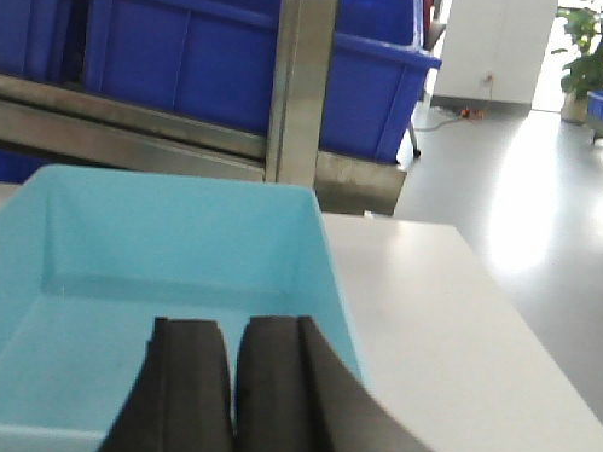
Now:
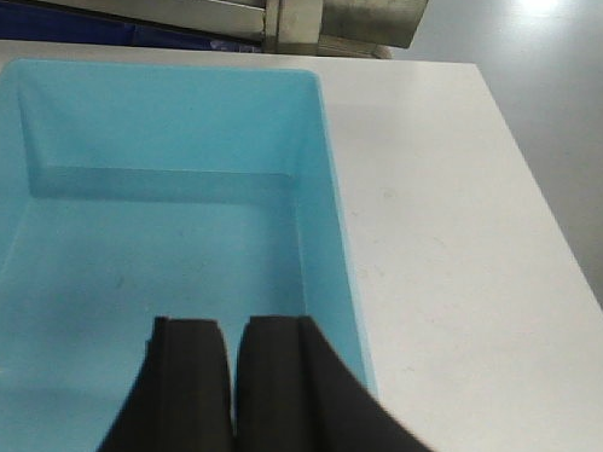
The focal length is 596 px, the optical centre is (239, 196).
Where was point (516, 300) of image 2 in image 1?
[510, 404]
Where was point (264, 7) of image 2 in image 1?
[264, 168]
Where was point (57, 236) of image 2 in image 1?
[62, 324]
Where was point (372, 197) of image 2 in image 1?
[364, 315]
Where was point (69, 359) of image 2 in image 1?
[62, 424]
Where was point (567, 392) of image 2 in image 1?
out of view
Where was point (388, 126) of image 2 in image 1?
[377, 263]
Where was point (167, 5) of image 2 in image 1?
[179, 164]
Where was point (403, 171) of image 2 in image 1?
[392, 297]
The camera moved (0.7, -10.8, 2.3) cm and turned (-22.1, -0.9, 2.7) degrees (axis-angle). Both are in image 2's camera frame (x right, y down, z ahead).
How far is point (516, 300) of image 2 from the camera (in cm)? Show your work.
In image 1: (510, 404)
Lens distortion: small
Without the rotation = (510, 404) rotated by (22.1, 0.9, -2.7) degrees = (511, 154)
Parallax in y = 154 - 300 = -146 px
Pixels from centre = 154 - 196 = -42 px
Depth = (focal length · move down - pixels from centre · move ahead) / parallax = (596 · (-10.8) - (-42) · 2.3) / (-146) = (-6436.8 - (-96.6)) / (-146) = -6340.2 / (-146) = 43.4 cm
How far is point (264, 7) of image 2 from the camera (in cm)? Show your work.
In image 1: (264, 168)
Lens distortion: small
Without the rotation = (264, 168) rotated by (22.1, 0.9, -2.7) degrees = (269, -81)
Parallax in y = -81 - 7 = -88 px
Pixels from centre = -81 - 196 = -277 px
Depth = (focal length · move down - pixels from centre · move ahead) / parallax = (596 · (-10.8) - (-277) · 2.3) / (-88) = (-6436.8 - (-637.1)) / (-88) = -5799.7 / (-88) = 65.9 cm
